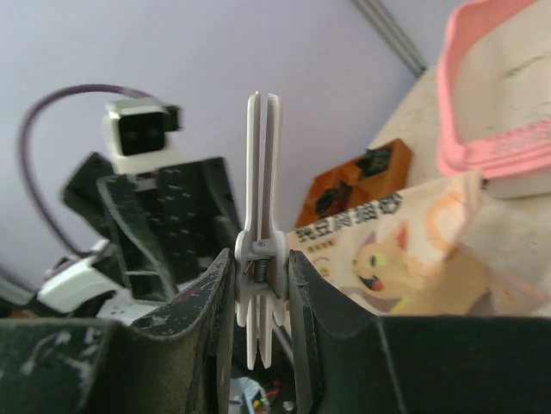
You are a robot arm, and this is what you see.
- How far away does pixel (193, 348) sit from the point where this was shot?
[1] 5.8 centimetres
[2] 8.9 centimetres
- [1] 5.8 centimetres
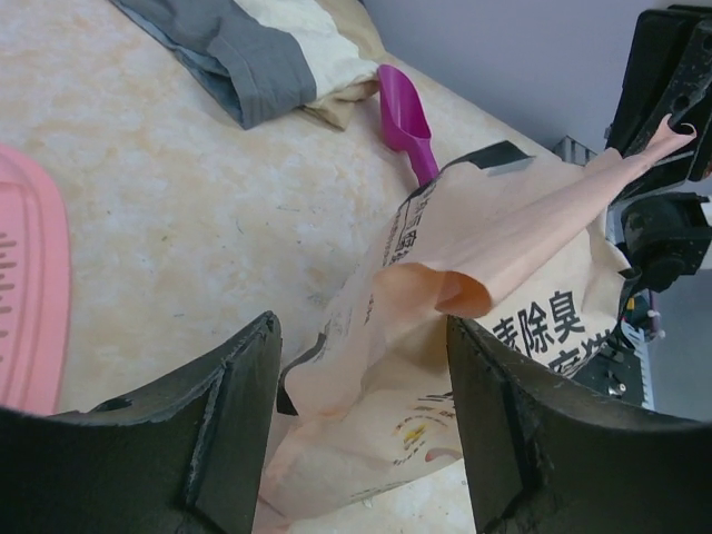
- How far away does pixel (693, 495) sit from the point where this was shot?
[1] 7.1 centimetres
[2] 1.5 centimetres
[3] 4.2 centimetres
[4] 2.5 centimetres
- [3] 4.2 centimetres
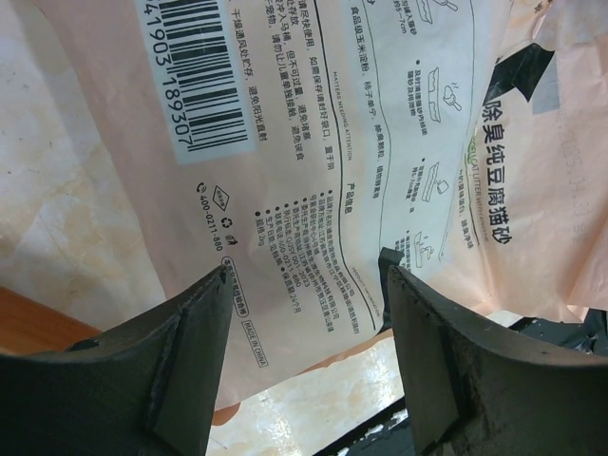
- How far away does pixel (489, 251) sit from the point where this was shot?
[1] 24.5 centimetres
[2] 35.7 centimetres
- [1] 24.5 centimetres
